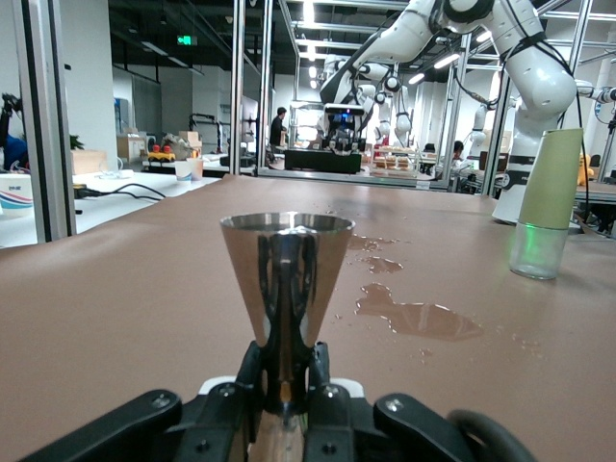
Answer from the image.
Find the depth of the table at (115, 279). -> The depth is 0.473 m.
What distance separates point (90, 195) from the camera? -> Depth: 1.044 m.
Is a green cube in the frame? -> no
